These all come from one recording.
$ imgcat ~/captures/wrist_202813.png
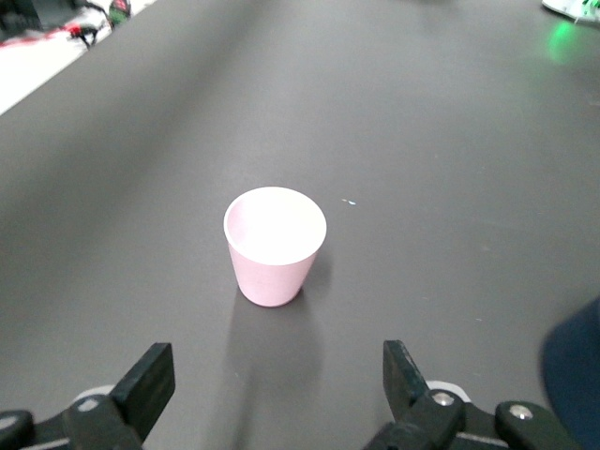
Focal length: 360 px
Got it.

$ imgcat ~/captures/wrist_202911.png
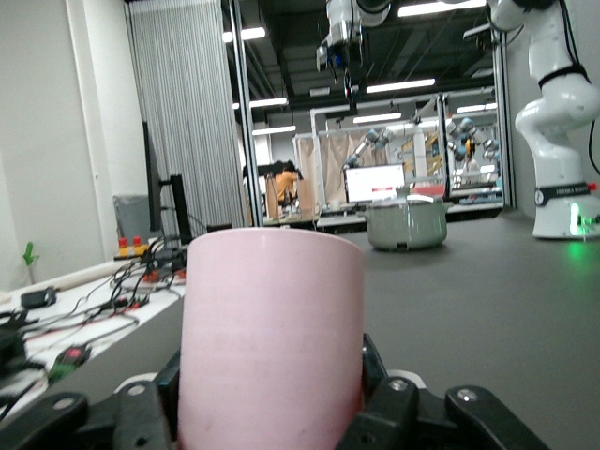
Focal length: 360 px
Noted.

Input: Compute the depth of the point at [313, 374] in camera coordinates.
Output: 0.11 meters
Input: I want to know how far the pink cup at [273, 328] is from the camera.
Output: 0.11 meters
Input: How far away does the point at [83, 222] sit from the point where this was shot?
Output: 2.42 meters
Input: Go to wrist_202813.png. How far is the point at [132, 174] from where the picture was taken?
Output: 0.39 meters
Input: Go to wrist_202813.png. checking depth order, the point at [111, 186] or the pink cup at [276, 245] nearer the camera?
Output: the pink cup at [276, 245]
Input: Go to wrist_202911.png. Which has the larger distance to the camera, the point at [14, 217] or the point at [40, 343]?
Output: the point at [14, 217]
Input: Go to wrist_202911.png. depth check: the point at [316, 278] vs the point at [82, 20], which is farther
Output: the point at [82, 20]
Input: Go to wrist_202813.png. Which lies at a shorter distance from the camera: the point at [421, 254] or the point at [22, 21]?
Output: the point at [421, 254]
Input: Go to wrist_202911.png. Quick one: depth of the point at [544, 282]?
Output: 0.62 meters
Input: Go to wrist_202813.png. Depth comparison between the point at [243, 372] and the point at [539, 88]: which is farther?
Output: the point at [539, 88]
